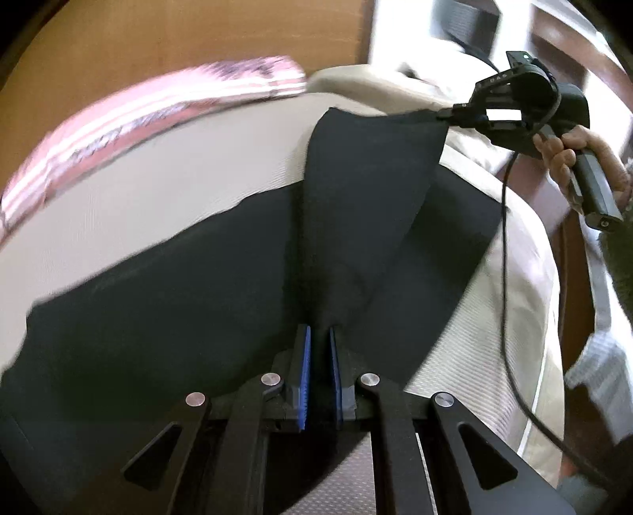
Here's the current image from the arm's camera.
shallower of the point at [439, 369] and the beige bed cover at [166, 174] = the point at [439, 369]
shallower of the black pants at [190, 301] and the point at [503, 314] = the black pants at [190, 301]
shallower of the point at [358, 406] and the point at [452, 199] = the point at [358, 406]
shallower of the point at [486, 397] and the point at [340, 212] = the point at [486, 397]
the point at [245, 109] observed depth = 13.6 inches
